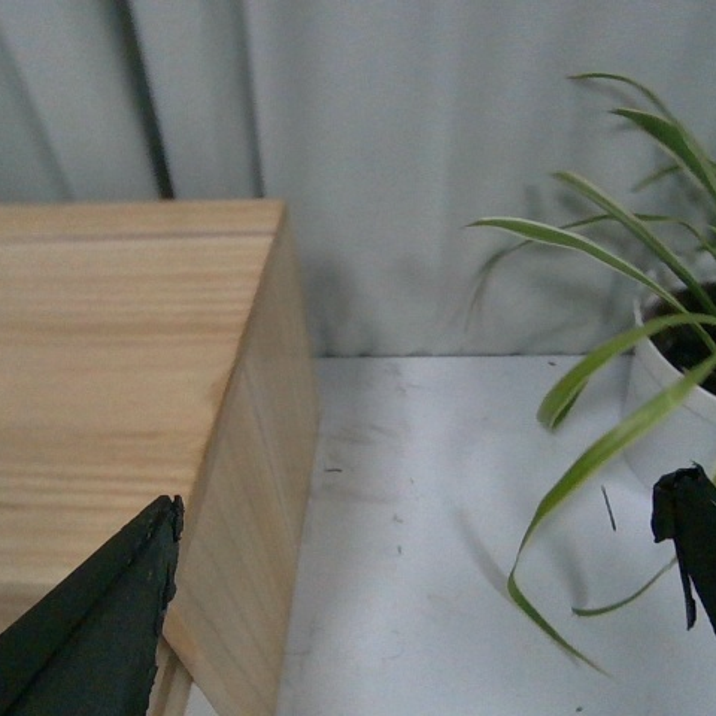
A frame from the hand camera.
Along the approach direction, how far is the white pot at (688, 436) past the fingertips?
about 22.6 cm

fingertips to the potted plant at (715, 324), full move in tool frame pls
21.6 cm right, 9.0 cm down and 25.2 cm forward

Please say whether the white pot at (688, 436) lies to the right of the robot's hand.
yes

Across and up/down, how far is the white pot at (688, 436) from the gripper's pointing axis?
20.6 cm right and 15.6 cm down

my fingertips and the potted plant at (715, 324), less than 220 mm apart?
no

